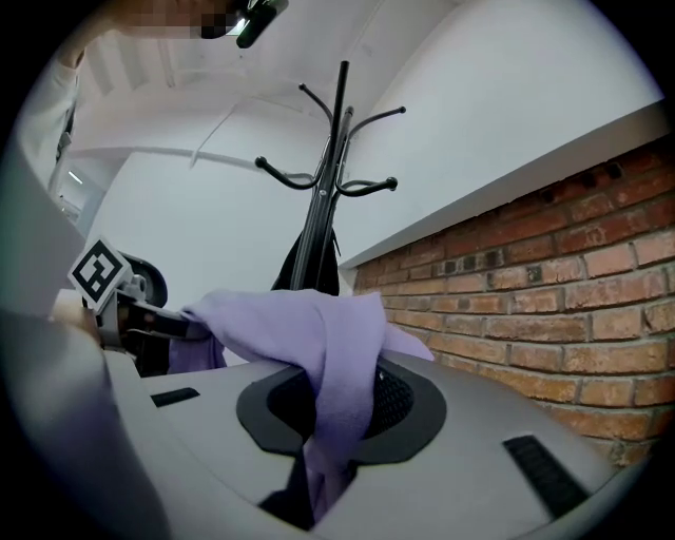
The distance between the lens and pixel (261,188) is 112.8 cm.
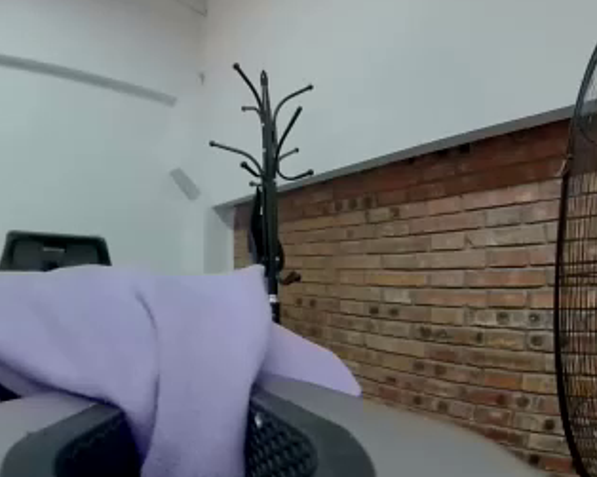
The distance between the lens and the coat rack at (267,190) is 88.5 cm.
